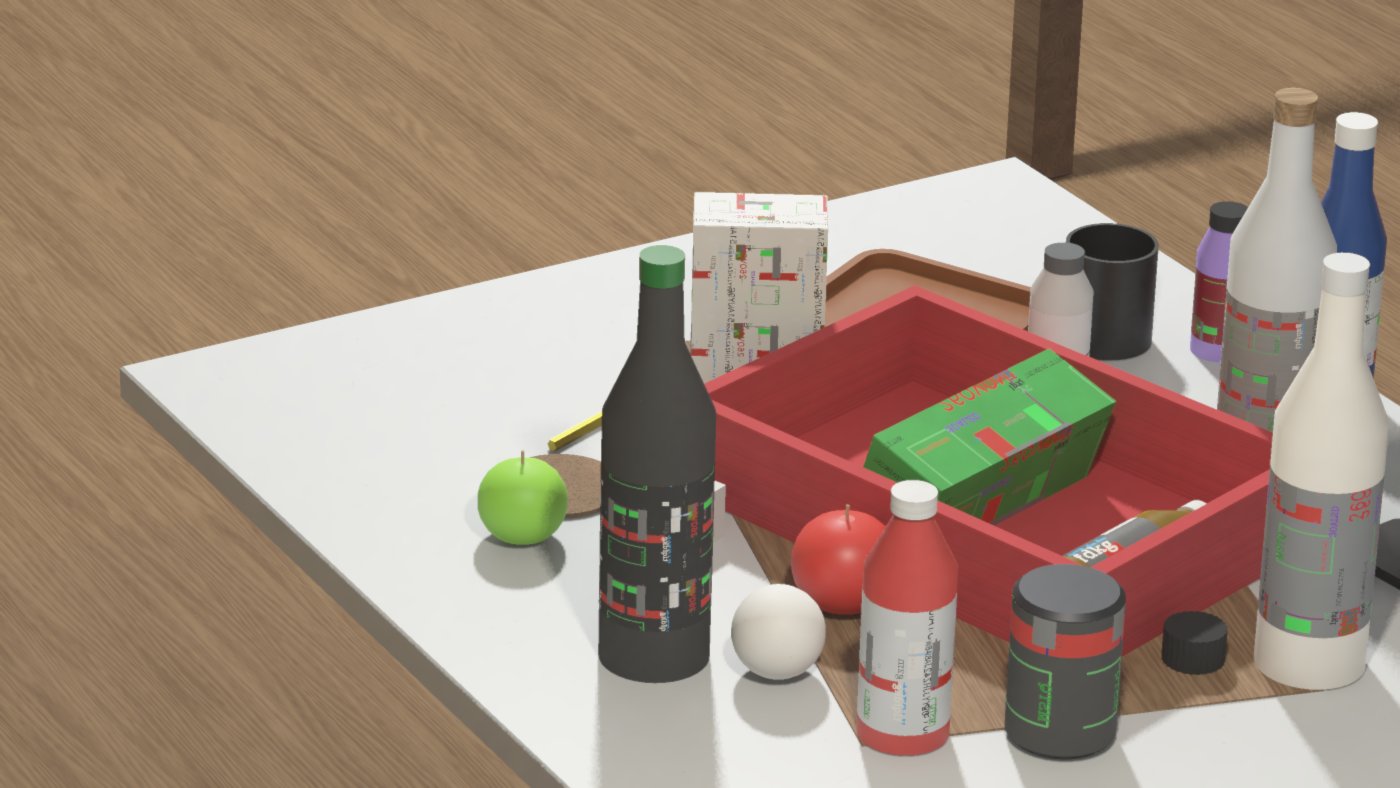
(1) How far from the camera would you say the bottle at (1275,272) is? Use a full sentence.
Solution: Seen from the camera, the bottle at (1275,272) lies at a depth of 3.42 meters.
(2) Next, the distance between the mug at (1119,287) and the bottle at (1275,272). Use a full sentence.
Solution: The segment joining the mug at (1119,287) and the bottle at (1275,272) has a length of 0.26 meters.
(3) which is deeper the surface at (1259,531) or the surface at (1322,165)
Use a full sentence.
Solution: Of the pair the surface at (1259,531) and the surface at (1322,165), the one farther out is the surface at (1322,165).
(4) Compare the depth of the surface at (643,87) and the surface at (1067,245); which is closer to the camera? Use a full sentence.
Solution: Looking at the surface at (643,87) and the surface at (1067,245), the camera sits closer to the surface at (1067,245).
(5) what is distance of the mug at (1119,287) to the camera
Use a full sentence.
Solution: In this image, the depth of the mug at (1119,287) is roughly 3.66 meters.
(6) How far is the surface at (501,502) from me, looking through this camera? Use a full sentence.
Solution: By my estimate, the surface at (501,502) is 3.38 meters from the camera.
(7) If you stretched a string from the surface at (1322,165) straight to the box at (755,276), how long would it be? Use a full sentence.
Solution: The distance separating the surface at (1322,165) and the box at (755,276) is roughly 2.10 meters.
(8) Looking at this photo, is the surface at (858,395) or the surface at (941,545) farther from where the picture was taken? Use a full sentence.
Solution: Between the surface at (941,545) and the surface at (858,395), the one that lies farther from the camera is the surface at (858,395).
